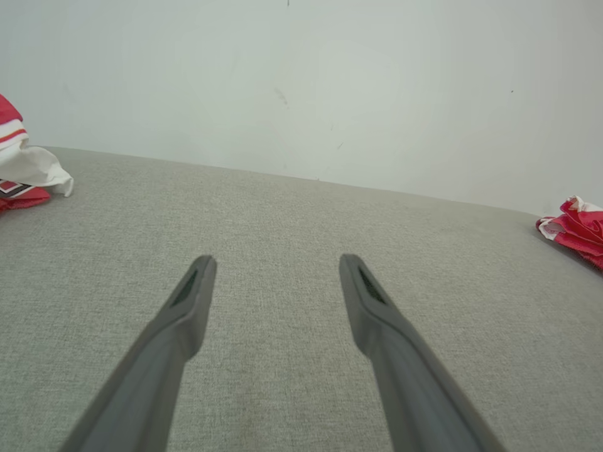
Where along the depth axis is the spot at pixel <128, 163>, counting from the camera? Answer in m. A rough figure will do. 0.37 meters
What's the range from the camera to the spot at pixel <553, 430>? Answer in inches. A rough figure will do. 8 inches
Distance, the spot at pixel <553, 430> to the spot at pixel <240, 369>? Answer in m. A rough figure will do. 0.21 meters
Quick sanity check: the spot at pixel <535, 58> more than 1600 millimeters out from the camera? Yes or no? no
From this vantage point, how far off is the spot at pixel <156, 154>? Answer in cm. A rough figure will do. 65 centimeters
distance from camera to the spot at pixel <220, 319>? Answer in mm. 200 millimeters
